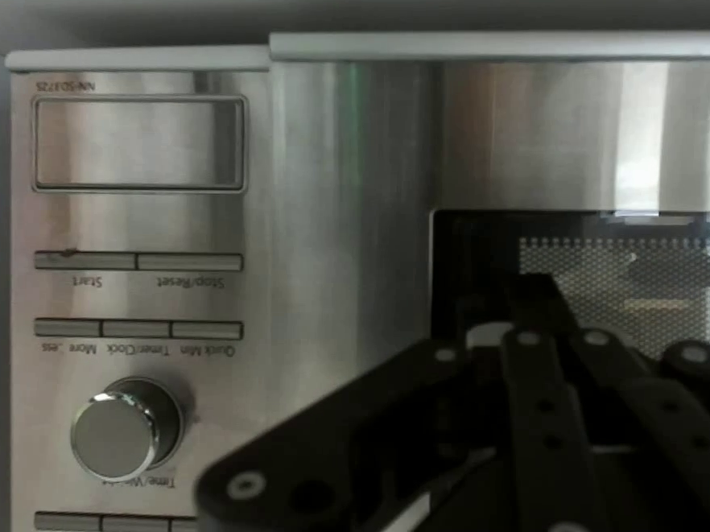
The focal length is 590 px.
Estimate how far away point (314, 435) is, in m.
0.095
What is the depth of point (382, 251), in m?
0.182
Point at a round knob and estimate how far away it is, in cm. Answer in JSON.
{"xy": [125, 432], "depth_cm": 17.4}
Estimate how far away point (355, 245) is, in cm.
18.2
